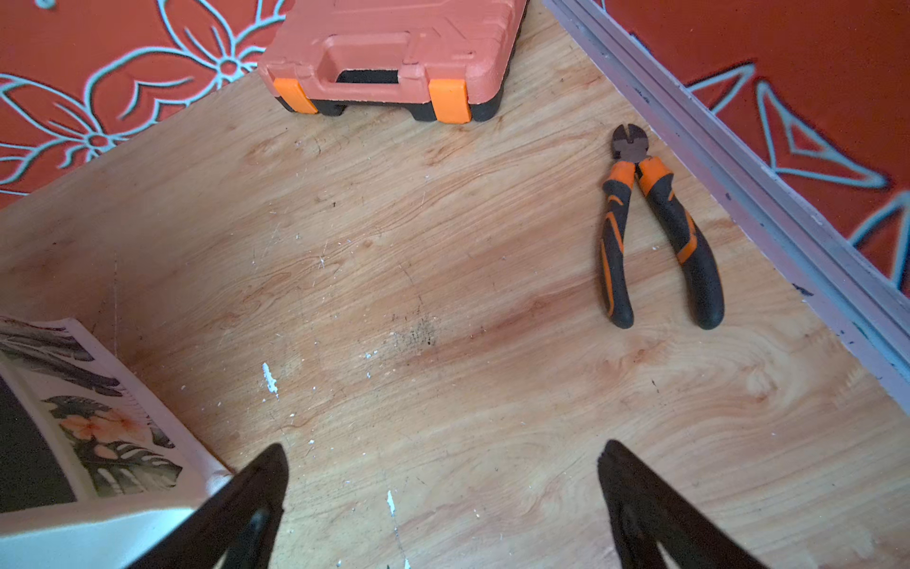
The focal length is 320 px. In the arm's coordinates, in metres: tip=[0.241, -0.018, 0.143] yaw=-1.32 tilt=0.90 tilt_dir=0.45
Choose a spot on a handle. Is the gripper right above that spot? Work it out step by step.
Handle: at (684, 234)
Where the gripper would land: (496, 442)
Error right in the image ≈ 0.135 m
Error up in the image ≈ 0.121 m
Image right, in the arm's axes = (cos(yaw), sin(yaw)) = (cos(-1.32), sin(-1.32)) = (0.248, -0.969)
Image up, in the arm's axes = (-sin(yaw), cos(yaw)) = (0.969, 0.248)
Move = error right * image right + error up * image up = 0.135 * (0.248, -0.969) + 0.121 * (0.969, 0.248) = (0.151, -0.101) m
Target = tip + move = (0.241, -0.018) + (0.151, -0.101) = (0.392, -0.119) m
Distance to move = sqrt(0.151^2 + (-0.101)^2) = 0.182 m
Lined up (within 0.02 m)? 0.182 >= 0.02, so no
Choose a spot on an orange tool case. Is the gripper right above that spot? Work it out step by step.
Orange tool case: at (422, 56)
Where the gripper would land: (496, 442)
Error right in the image ≈ -0.041 m
Error up in the image ≈ 0.289 m
Image right, in the arm's axes = (cos(yaw), sin(yaw)) = (cos(-1.32), sin(-1.32)) = (0.248, -0.969)
Image up, in the arm's axes = (-sin(yaw), cos(yaw)) = (0.969, 0.248)
Move = error right * image right + error up * image up = -0.041 * (0.248, -0.969) + 0.289 * (0.969, 0.248) = (0.270, 0.111) m
Target = tip + move = (0.241, -0.018) + (0.270, 0.111) = (0.511, 0.093) m
Distance to move = sqrt(0.270^2 + 0.111^2) = 0.292 m
Lined up (within 0.02 m)? 0.292 >= 0.02, so no
